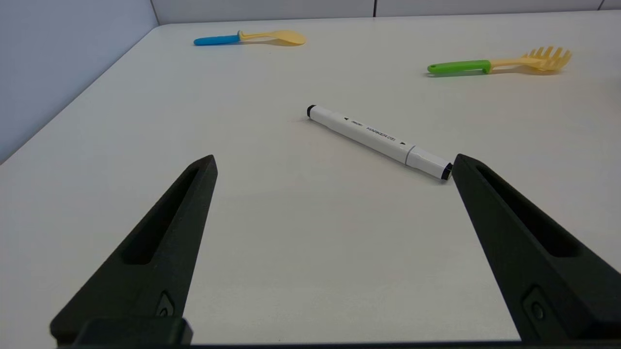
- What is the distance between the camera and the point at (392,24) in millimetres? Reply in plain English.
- The point at (392,24) sits about 553 mm away.
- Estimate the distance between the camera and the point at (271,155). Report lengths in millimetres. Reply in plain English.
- It's 289 mm away.
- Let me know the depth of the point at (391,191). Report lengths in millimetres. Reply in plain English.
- About 251 mm.
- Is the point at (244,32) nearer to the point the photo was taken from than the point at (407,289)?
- no
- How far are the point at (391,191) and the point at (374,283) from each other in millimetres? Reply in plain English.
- approx 84 mm
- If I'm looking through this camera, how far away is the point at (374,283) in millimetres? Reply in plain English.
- Maybe 192 mm.
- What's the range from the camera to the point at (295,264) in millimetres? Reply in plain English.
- The depth is 204 mm.
